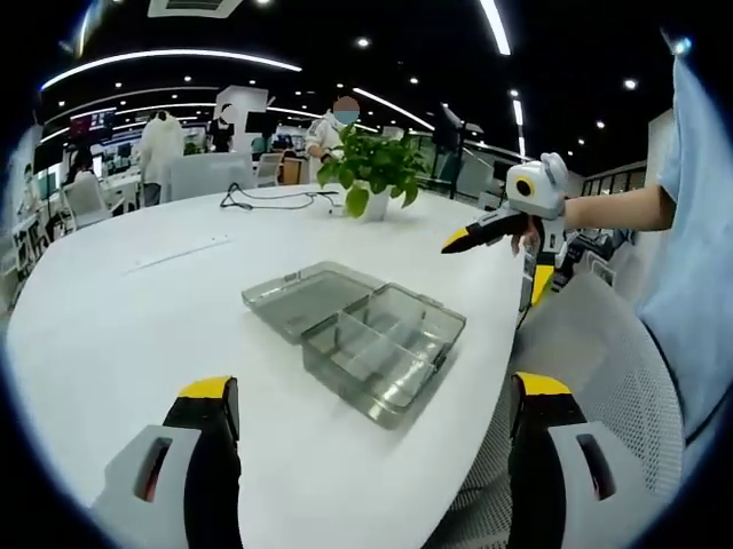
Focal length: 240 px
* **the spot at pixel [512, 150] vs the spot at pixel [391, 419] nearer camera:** The spot at pixel [391, 419]
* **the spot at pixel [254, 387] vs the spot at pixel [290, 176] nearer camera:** The spot at pixel [254, 387]
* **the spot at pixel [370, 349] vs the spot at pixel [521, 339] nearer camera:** The spot at pixel [370, 349]
